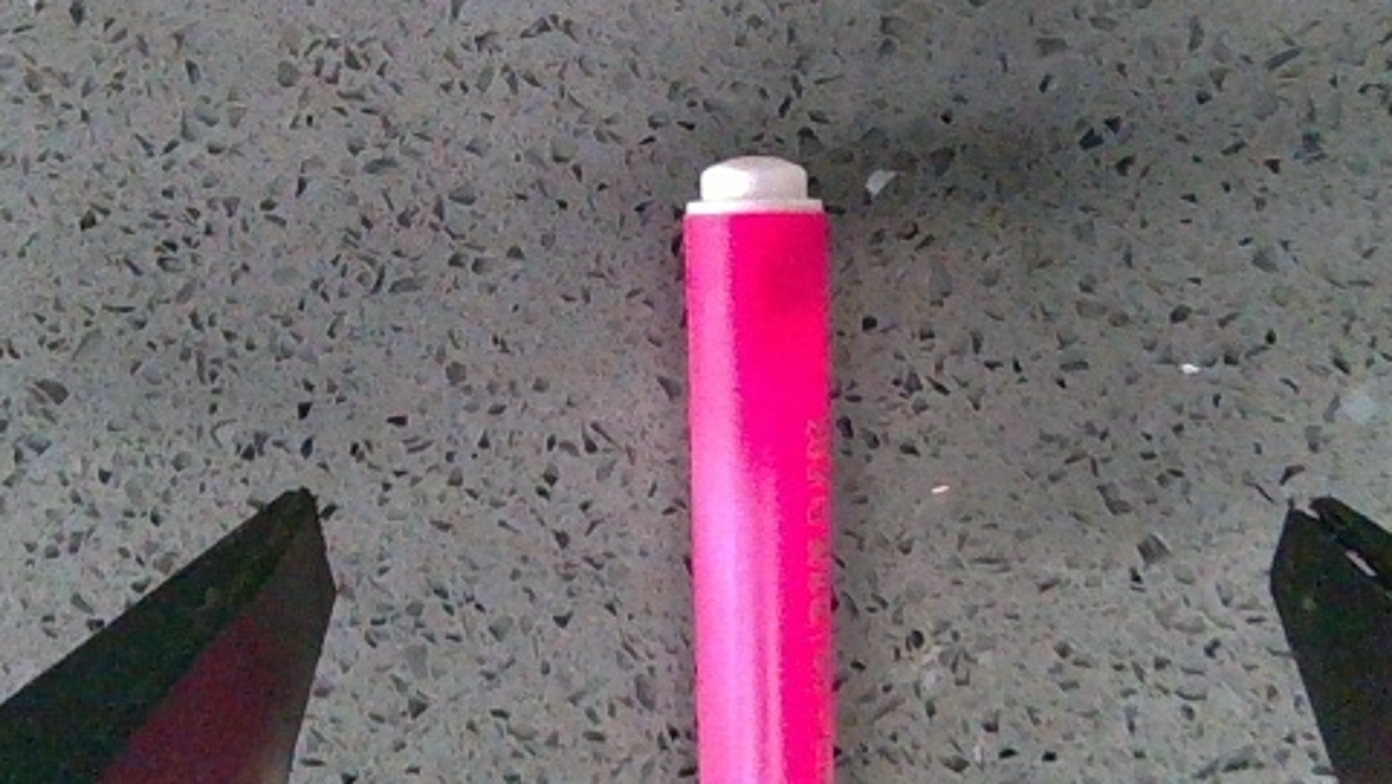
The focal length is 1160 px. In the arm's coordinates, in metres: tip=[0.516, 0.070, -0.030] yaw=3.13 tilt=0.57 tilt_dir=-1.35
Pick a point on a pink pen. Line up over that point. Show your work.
Pink pen: at (756, 227)
Where the gripper would land: (788, 487)
Error right in the image ~ -0.004 m
Error up in the image ~ 0.027 m
Image right, in the arm's axes = (cos(yaw), sin(yaw)) = (cos(3.13), sin(3.13)) = (-1.000, 0.012)
Image up, in the arm's axes = (-sin(yaw), cos(yaw)) = (-0.012, -1.000)
Move = error right * image right + error up * image up = -0.004 * (-1.000, 0.012) + 0.027 * (-0.012, -1.000) = (0.004, -0.027) m
Goal = tip + move = (0.516, 0.070) + (0.004, -0.027) = (0.520, 0.043) m
Distance to move = sqrt(0.004**2 + (-0.027)**2) = 0.027 m
Lined up before the move (within 0.02 m)? 0.027 >= 0.02, so no
